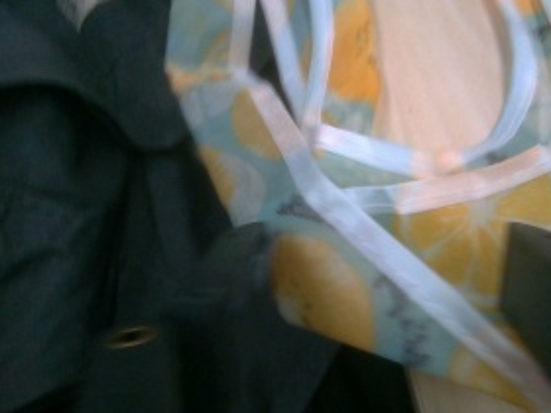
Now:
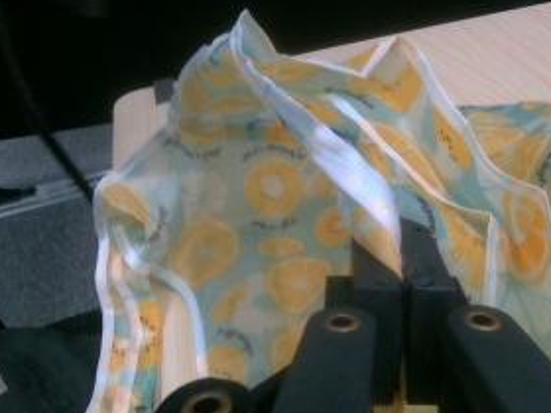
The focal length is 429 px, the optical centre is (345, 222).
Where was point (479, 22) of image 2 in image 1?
out of view
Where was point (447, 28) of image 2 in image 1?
out of view
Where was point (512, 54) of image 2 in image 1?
out of view
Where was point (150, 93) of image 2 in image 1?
out of view
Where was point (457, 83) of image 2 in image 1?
out of view
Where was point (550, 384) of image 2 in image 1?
on the gripper
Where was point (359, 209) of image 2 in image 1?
moved
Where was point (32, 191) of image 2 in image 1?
out of view
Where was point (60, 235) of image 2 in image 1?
out of view
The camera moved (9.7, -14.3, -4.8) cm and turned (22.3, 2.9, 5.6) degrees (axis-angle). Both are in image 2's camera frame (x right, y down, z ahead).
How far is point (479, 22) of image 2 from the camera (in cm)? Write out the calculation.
In image 1: out of view, so can't triangulate
Depth by eye ~ 51.3 cm
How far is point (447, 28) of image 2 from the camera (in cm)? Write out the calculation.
In image 1: out of view, so can't triangulate
Depth by eye ~ 50.5 cm
